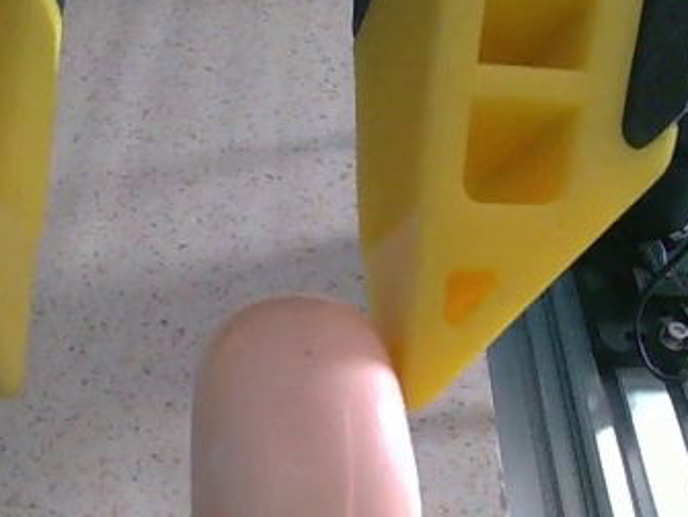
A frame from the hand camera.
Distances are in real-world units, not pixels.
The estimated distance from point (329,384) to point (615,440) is 31.5cm.
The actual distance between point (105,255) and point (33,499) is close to 13.6cm.
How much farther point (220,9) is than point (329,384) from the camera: 50.9cm.
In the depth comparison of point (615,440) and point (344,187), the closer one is point (615,440).
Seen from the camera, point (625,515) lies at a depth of 32.4cm.
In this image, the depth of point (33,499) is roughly 31.0cm.
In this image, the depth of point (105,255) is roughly 40.4cm.
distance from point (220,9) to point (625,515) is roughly 42.7cm
